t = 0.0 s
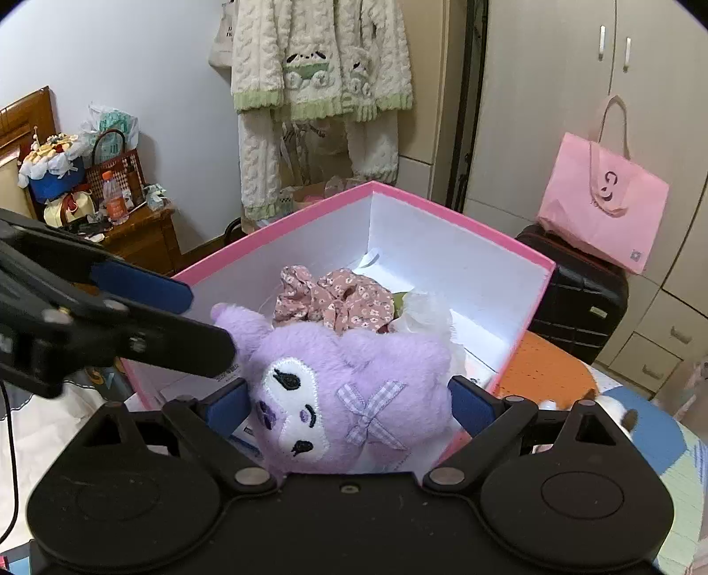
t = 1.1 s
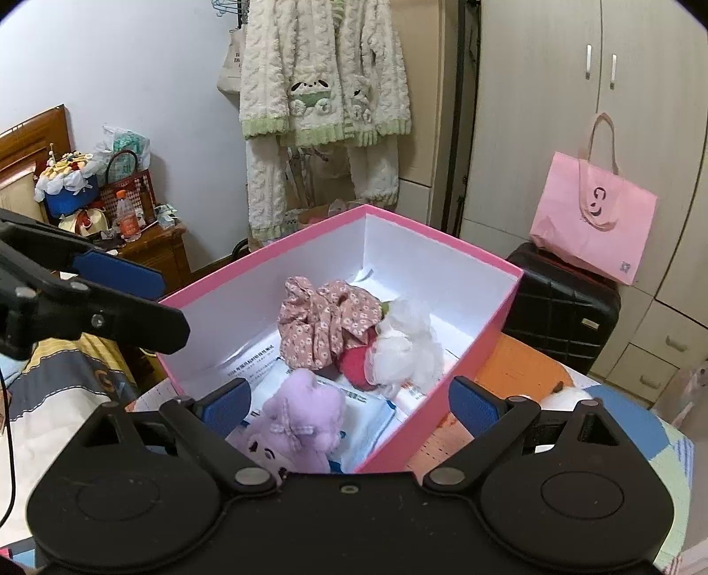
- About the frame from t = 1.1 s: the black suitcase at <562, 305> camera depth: 713 mm
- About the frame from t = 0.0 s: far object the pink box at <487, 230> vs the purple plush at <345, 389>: the pink box
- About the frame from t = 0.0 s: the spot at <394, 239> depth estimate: 359 mm
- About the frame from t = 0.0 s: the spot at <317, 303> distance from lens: 259 mm
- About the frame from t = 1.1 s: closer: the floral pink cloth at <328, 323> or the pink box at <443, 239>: the floral pink cloth
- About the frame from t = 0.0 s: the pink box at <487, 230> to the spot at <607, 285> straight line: 617 mm
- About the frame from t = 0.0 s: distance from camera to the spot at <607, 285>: 624 mm
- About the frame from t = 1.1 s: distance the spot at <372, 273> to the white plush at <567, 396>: 287 mm
